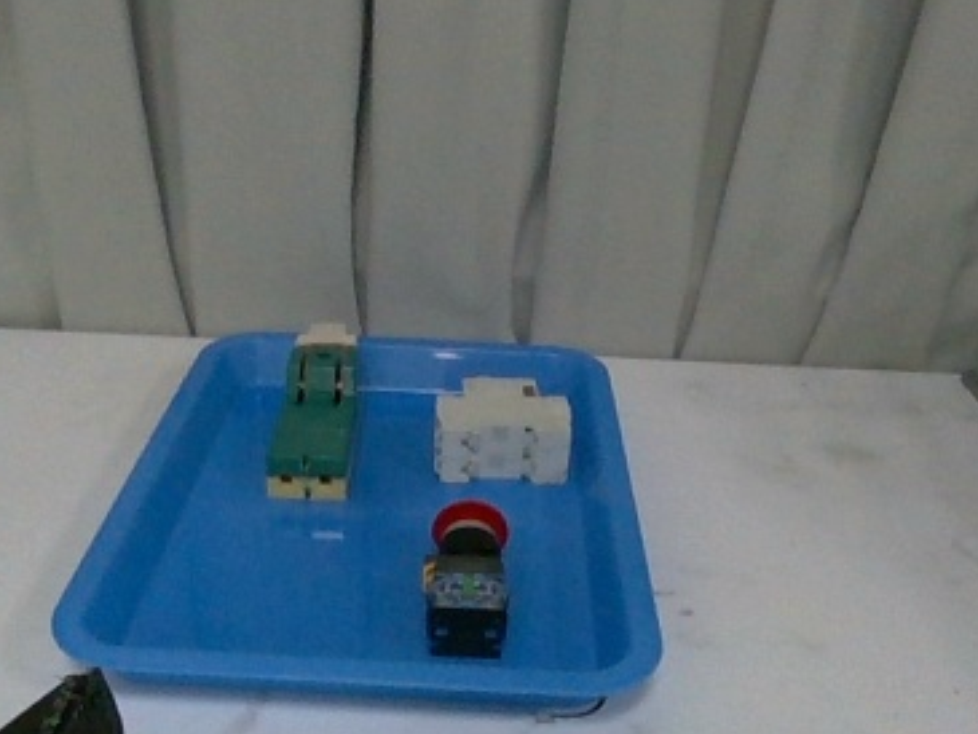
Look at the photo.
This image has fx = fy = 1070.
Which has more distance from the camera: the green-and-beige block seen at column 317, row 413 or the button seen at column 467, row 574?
green-and-beige block
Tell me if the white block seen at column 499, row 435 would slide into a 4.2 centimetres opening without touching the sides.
No.
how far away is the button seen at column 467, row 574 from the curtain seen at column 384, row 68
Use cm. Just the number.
32.5
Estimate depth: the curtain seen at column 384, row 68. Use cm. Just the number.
63.5
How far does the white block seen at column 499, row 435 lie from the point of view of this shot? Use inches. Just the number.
23.4
